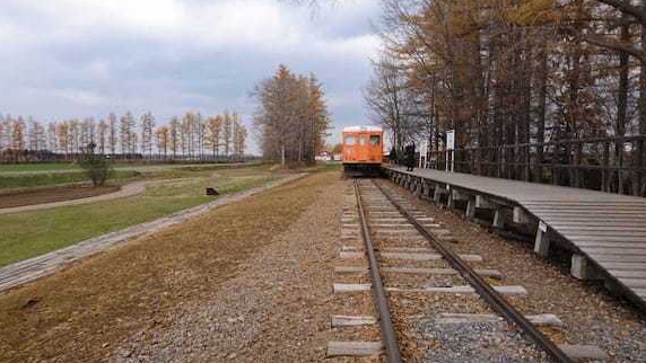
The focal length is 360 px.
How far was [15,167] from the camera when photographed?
4796 centimetres

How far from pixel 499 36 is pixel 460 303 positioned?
40.6ft

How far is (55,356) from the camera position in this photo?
9.68ft

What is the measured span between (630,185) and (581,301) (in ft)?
38.6

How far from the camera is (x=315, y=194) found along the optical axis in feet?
45.7

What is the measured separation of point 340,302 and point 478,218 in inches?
242

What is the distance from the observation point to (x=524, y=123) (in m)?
14.3

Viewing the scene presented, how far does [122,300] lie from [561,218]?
541 cm

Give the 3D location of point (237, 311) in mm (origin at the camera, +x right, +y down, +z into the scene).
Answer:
(-839, 1284, 3587)

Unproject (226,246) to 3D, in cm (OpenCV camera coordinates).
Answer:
(-171, 115, 646)

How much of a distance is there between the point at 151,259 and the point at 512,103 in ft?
46.6

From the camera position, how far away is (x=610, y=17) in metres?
10.2

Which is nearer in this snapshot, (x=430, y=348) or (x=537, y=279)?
(x=430, y=348)

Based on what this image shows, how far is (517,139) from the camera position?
48.1 ft

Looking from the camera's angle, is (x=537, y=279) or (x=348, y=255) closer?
(x=537, y=279)

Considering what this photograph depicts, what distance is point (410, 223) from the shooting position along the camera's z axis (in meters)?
7.62

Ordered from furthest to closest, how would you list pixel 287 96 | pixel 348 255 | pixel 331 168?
1. pixel 331 168
2. pixel 287 96
3. pixel 348 255

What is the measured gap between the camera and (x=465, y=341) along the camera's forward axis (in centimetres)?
288

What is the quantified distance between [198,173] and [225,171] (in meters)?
3.44

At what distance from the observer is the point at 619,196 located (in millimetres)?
5966

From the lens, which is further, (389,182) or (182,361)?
(389,182)

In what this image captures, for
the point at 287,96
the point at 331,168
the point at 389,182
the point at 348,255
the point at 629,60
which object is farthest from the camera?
the point at 331,168

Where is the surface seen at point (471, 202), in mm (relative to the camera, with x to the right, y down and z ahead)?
(3296, 464, 8092)
